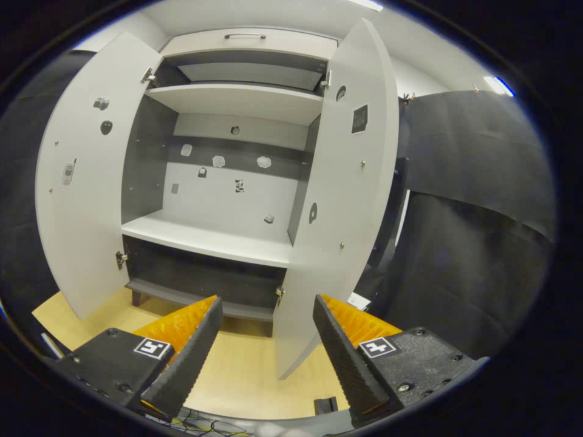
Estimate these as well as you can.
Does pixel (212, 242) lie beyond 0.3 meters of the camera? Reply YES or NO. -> YES
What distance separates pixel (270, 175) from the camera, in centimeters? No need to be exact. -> 63 centimeters from the camera.
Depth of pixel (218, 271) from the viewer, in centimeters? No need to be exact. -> 65 centimeters from the camera.
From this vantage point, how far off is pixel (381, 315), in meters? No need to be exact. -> Looks like 0.92 meters.
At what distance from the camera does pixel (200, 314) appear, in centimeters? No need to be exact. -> 11 centimeters, roughly.
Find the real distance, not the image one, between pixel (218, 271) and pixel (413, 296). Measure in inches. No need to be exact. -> 36 inches
